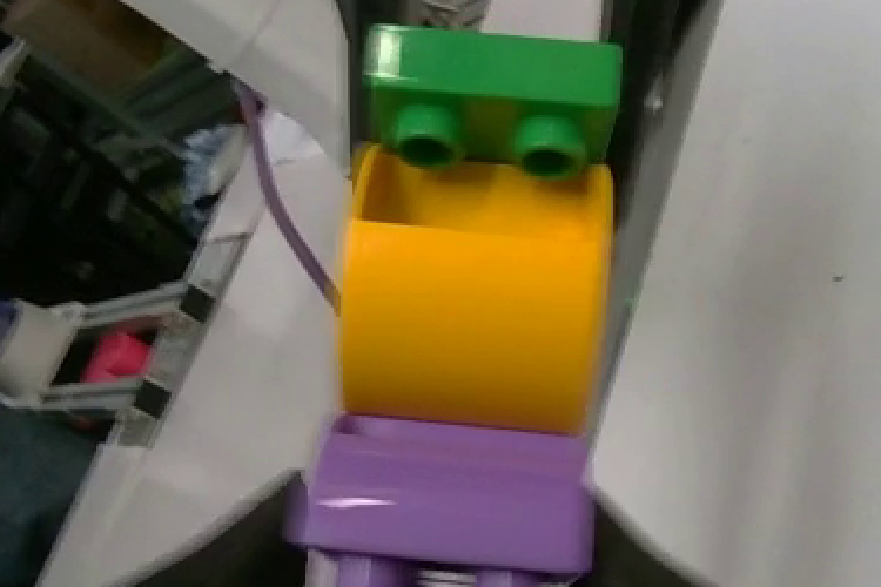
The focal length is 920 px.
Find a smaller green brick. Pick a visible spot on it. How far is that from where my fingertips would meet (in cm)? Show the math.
Where the fingertips would meet: pixel (436, 489), depth ~ 14.9 cm
Smaller green brick: pixel (456, 92), depth ~ 11.4 cm
Forward = object depth - fingertip depth = 11.4 - 14.9 = -3.5 cm
Right of the fingertips ~ 0.4 cm
Down from the fingertips ~ -5.3 cm
Total distance = sqrt(forward**2 + right**2 + down**2) = sqrt((-3.5)**2 + 0.4**2 + (-5.3)**2) = 6.4 cm
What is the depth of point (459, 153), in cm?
11.9
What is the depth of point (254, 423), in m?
0.764
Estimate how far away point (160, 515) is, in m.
0.801
